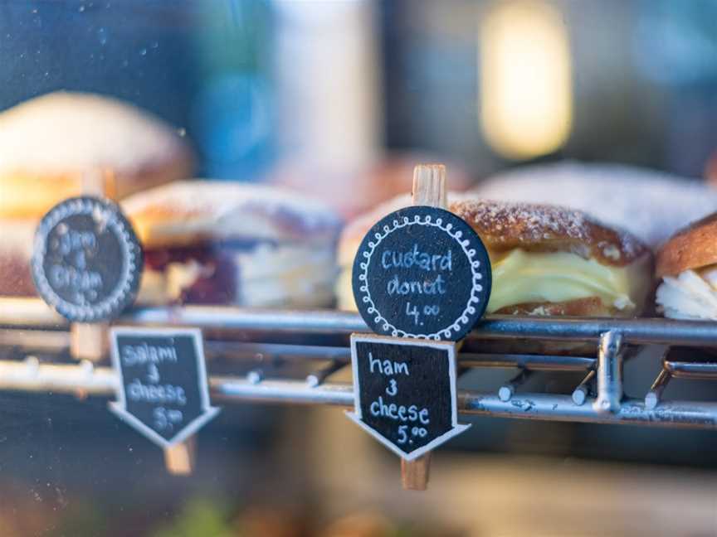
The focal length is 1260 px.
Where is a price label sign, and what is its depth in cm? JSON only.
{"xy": [421, 276], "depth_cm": 42.2}
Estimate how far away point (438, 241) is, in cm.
42.1
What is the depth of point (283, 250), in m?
0.551
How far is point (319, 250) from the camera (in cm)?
55.6
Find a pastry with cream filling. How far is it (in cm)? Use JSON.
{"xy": [538, 259], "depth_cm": 48.0}
